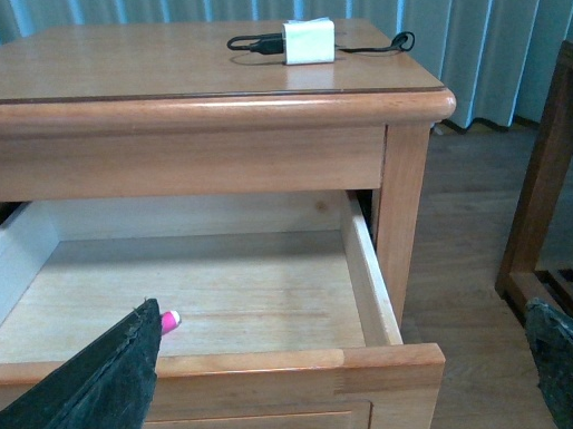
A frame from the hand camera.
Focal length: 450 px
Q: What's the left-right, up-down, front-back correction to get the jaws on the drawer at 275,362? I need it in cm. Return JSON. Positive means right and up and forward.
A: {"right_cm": -2.1, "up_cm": -12.2, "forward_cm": 9.2}
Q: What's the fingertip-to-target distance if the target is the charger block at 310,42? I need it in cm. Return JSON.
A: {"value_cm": 37.2}
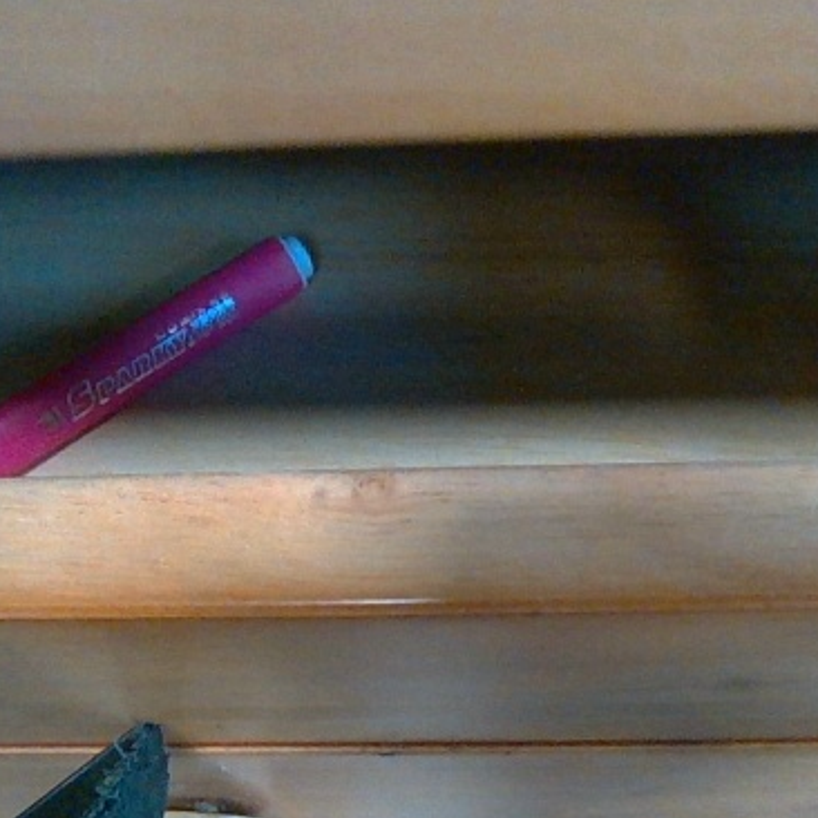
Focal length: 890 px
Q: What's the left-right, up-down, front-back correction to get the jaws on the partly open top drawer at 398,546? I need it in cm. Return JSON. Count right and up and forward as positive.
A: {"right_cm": -1.1, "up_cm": 3.2, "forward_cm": -1.1}
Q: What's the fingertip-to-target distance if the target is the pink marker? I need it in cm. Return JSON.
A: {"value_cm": 15.9}
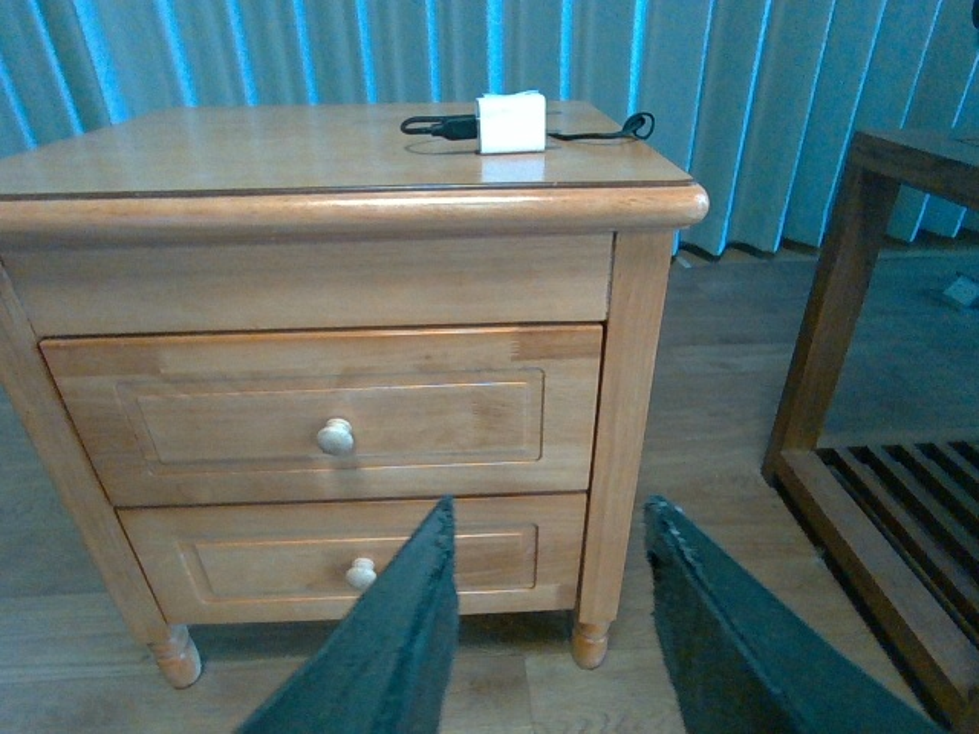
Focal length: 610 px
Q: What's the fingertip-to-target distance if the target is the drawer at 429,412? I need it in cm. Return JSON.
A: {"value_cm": 33.6}
